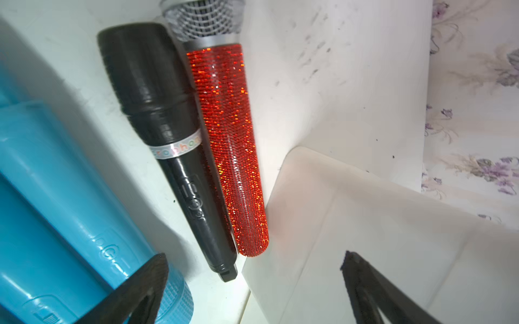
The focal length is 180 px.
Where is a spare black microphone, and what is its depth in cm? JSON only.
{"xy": [169, 126], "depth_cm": 11.0}
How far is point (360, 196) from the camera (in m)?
0.147
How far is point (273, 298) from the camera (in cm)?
19.1
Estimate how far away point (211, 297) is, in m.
0.231
